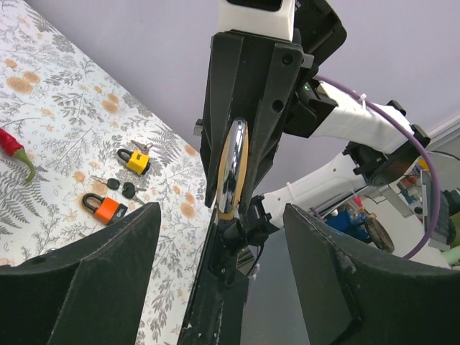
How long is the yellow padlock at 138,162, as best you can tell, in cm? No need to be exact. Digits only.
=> 7
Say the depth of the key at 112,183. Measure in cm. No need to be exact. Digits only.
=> 53
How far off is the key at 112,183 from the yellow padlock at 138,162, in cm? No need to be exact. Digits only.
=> 7
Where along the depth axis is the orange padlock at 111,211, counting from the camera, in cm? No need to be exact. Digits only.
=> 47
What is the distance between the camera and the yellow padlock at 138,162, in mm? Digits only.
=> 577
